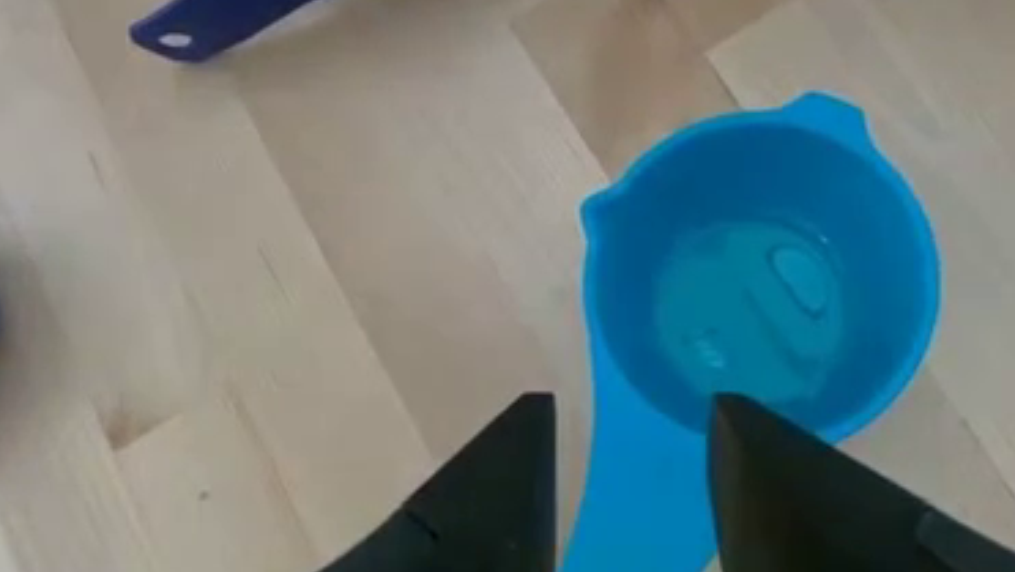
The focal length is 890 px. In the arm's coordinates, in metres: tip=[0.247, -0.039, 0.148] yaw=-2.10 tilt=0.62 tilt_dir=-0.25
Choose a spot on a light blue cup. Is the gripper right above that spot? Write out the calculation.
Light blue cup: at (764, 299)
Going straight down, the gripper lands at: (690, 471)
Error right in the picture ≈ 0.022 m
Error up in the picture ≈ 0.052 m
Picture right, in the arm's axes = (cos(yaw), sin(yaw)) = (cos(-2.10), sin(-2.10)) = (-0.505, -0.863)
Picture up, in the arm's axes = (-sin(yaw), cos(yaw)) = (0.863, -0.505)
Move = error right × picture right + error up × picture up = 0.022 × (-0.505, -0.863) + 0.052 × (0.863, -0.505) = (0.034, -0.045) m
New position = tip + move = (0.247, -0.039) + (0.034, -0.045) = (0.281, -0.084) m
Length of the move = √(0.034² + (-0.045)²) = 0.056 m
Lined up (within 0.02 m)? 0.056 ≥ 0.02, so no
